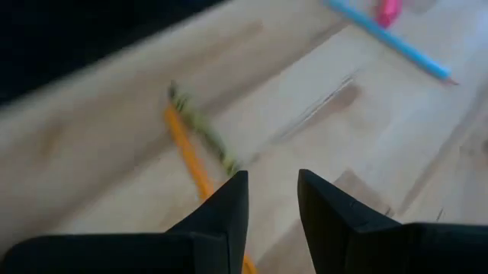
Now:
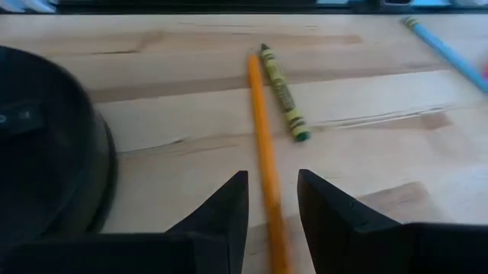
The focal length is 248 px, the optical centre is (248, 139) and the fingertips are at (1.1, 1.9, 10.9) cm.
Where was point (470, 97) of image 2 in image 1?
[372, 52]
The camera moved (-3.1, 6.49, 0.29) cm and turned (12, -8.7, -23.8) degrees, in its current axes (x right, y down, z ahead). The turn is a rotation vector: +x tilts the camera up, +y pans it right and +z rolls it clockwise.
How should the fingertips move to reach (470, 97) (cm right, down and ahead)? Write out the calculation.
Match in image 1: (372, 52)
Lens distortion: small
With the camera's turn undone = (372, 52) rotated by (-12, 8.7, 23.8) degrees = (434, 168)
Parallax in y = 168 - 97 = 71 px
Pixels from centre = 168 - 139 = 29 px
Depth = (focal length · move down - pixels from centre · move ahead) / parallax = (248 · 6.49 - 29 · 0.29) / 71 = (1609.52 - 8.41) / 71 = 1601.11 / 71 = 22.6 cm
Right of the camera ≈ 20.5 cm
Down from the camera ≈ -3.8 cm
Offset = (right, down, depth) - fingertips = (20.5, -3.8, 22.6) - (1.1, 1.9, 10.9) = (19.4, -5.7, 11.7) cm
Would the fingertips close on that exact spot? no
